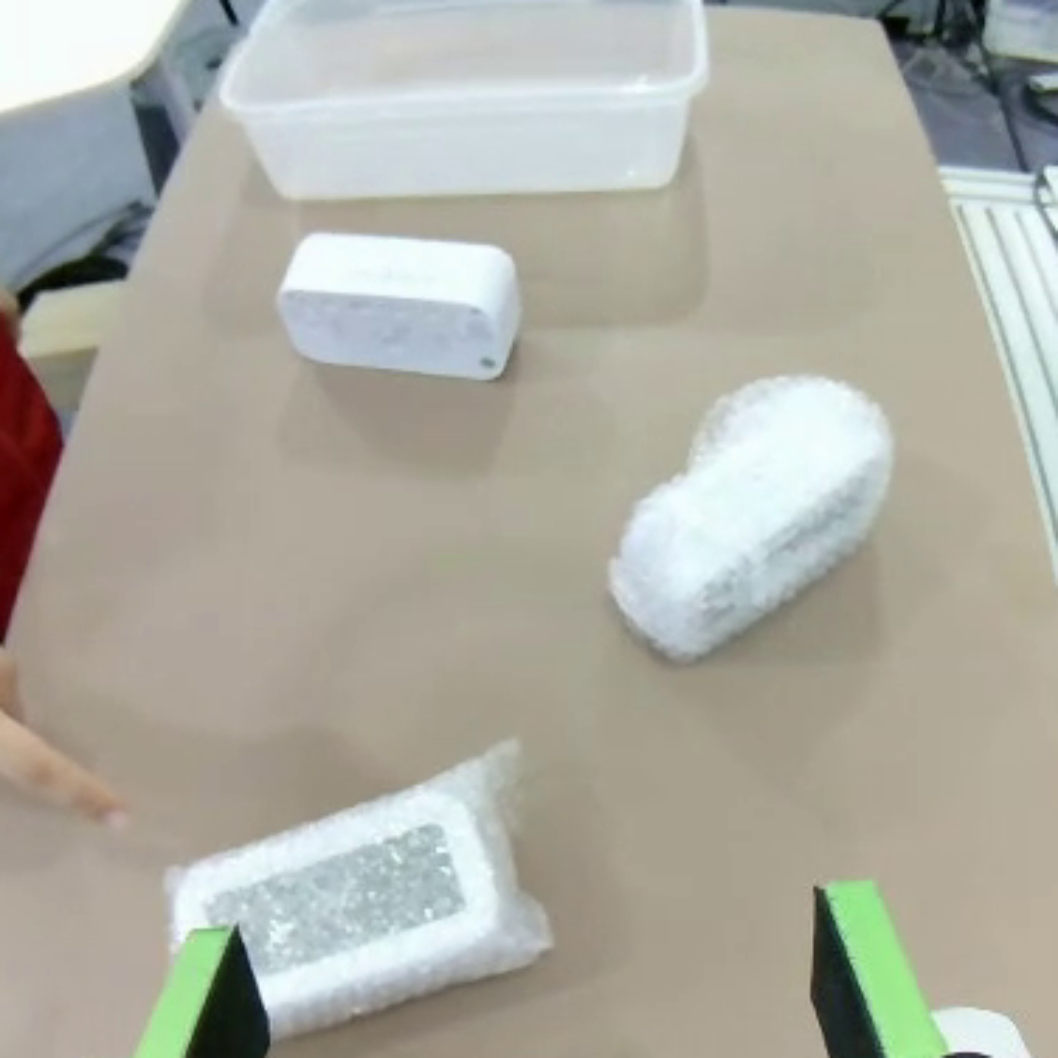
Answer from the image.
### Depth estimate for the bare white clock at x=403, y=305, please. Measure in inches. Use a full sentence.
The bare white clock at x=403, y=305 appears at a camera distance of 21.8 inches.

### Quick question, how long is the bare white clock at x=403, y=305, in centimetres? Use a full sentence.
The overall length of the bare white clock at x=403, y=305 works out to 13.9 centimetres.

